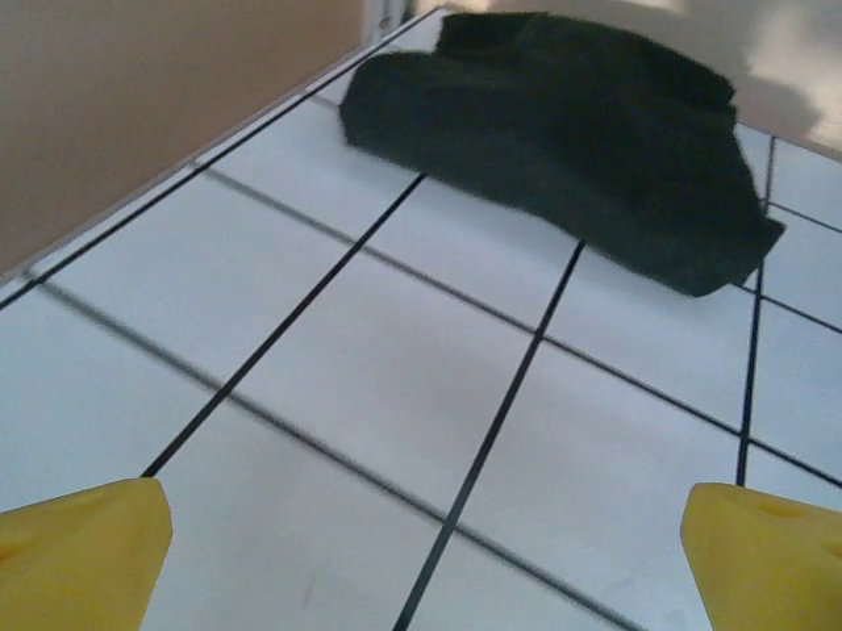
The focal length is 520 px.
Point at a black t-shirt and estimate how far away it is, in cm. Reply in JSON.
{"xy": [567, 146], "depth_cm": 25.8}
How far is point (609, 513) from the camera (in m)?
0.196
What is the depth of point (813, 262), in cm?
31.4
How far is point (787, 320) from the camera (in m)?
0.279
